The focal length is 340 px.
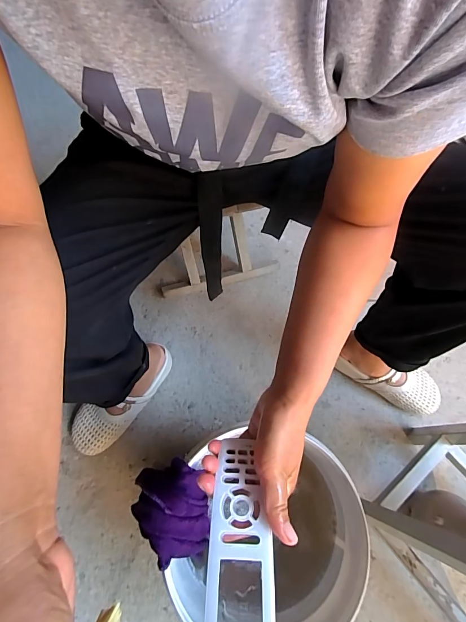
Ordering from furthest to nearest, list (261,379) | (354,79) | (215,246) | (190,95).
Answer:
(261,379), (215,246), (190,95), (354,79)

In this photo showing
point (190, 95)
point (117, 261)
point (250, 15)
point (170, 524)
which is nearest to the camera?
point (250, 15)

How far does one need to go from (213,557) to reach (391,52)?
0.35 metres

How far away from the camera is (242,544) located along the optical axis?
284mm

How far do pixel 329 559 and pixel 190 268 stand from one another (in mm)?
583

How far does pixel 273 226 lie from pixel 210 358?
36.4cm

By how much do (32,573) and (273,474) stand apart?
195mm

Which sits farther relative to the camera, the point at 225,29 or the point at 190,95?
the point at 190,95

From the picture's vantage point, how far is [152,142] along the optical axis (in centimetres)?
25.5

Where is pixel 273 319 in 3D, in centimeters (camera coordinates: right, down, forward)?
(9.6, 1.9, 80.5)

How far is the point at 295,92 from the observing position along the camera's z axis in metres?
0.19

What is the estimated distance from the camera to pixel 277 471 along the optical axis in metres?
0.30

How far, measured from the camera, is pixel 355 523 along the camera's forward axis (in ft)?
1.49

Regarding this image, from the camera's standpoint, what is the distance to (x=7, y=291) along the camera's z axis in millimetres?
217

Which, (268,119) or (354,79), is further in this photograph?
(268,119)

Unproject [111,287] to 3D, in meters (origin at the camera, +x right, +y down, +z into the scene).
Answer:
(-0.125, -0.025, 0.352)

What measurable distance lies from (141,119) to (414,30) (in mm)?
161

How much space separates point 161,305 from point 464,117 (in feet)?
2.24

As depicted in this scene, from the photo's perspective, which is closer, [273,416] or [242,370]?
[273,416]

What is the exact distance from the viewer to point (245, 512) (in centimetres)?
30.1

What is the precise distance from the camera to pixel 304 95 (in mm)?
193

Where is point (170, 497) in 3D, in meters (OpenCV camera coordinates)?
(-0.075, 0.225, 0.412)

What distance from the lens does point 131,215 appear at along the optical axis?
0.39 meters
